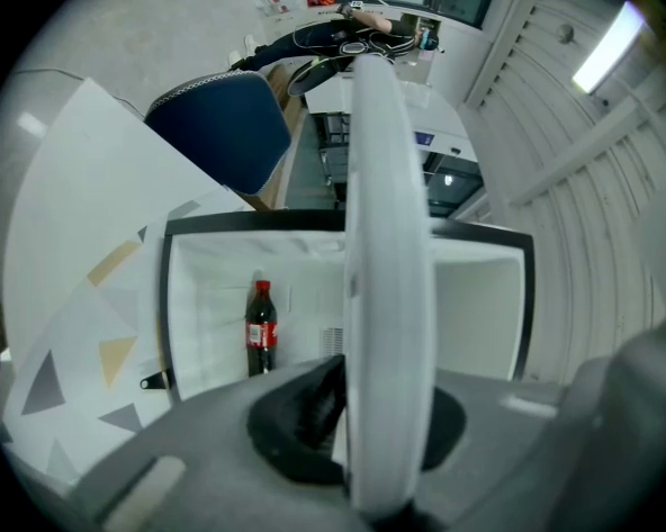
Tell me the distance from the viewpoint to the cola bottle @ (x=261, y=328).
333mm
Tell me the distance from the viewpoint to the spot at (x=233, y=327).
307mm
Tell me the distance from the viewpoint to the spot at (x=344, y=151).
3183mm
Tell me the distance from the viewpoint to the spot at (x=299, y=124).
2183mm
